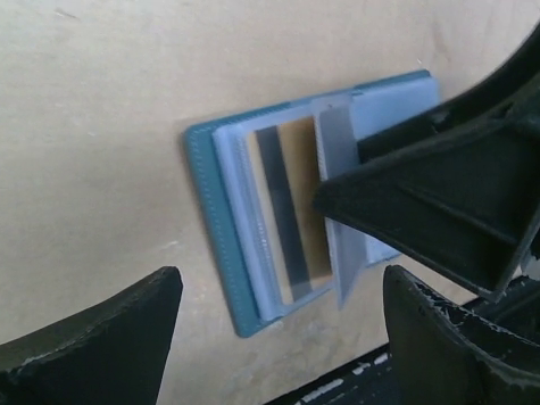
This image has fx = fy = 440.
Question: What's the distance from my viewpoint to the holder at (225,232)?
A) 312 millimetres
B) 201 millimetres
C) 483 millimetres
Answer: B

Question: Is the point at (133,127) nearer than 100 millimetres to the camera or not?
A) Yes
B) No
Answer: B

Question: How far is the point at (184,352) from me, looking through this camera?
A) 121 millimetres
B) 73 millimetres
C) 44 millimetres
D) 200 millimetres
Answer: D

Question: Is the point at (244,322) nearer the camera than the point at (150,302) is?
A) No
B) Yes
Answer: A

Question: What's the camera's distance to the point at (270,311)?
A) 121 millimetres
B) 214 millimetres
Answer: B

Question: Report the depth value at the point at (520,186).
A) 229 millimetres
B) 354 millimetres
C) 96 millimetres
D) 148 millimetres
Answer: D

